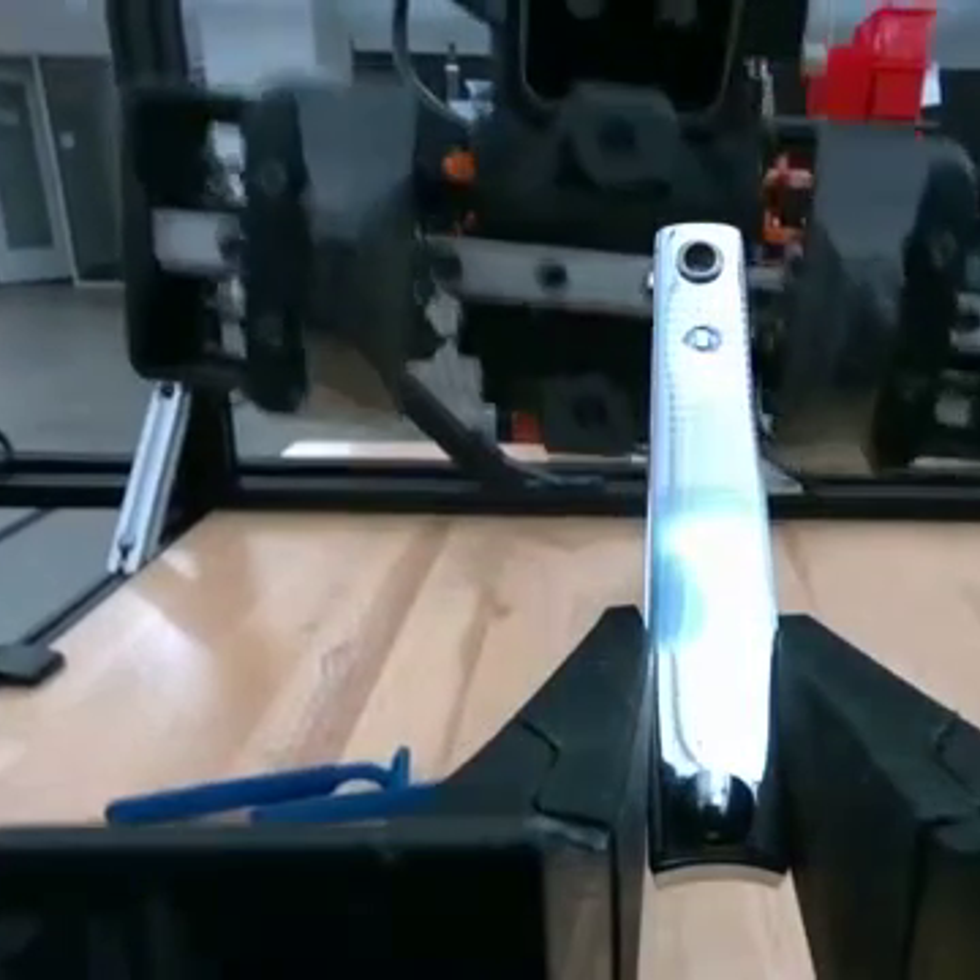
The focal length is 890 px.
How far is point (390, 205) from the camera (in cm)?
14.7
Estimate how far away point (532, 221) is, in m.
0.174
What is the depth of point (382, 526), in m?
0.634
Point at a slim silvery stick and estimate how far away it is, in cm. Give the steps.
Pixel: (698, 518)
Endpoints: (646, 543), (769, 543)
Size in the image = 769 − 646 = 123 px
True size ≈ 1.5 cm
Depth = focal length × true size ÷ size in the image = 890 × 1.5 ÷ 123 = 10.9 cm
